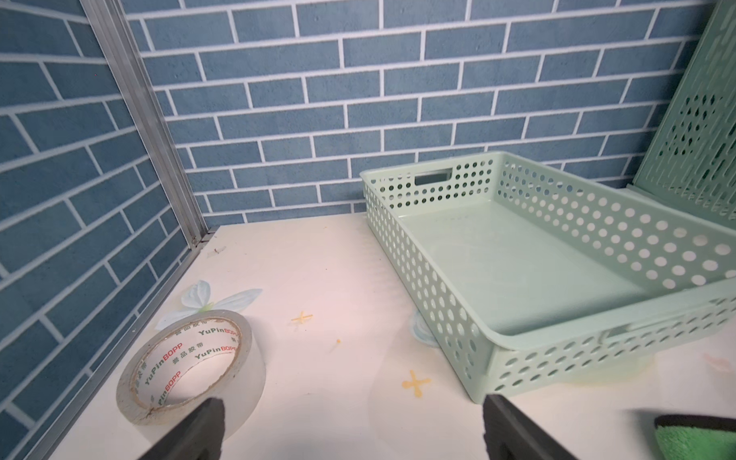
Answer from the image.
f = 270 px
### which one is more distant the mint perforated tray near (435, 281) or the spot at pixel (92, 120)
Comparing the mint perforated tray near (435, 281) with the spot at pixel (92, 120), the object at greater depth is the spot at pixel (92, 120).

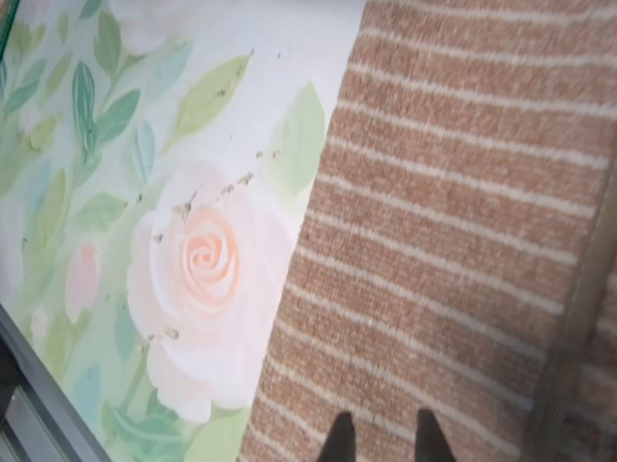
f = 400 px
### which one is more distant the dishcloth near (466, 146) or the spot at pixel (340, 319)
Comparing the dishcloth near (466, 146) with the spot at pixel (340, 319), the object at greater depth is the spot at pixel (340, 319).

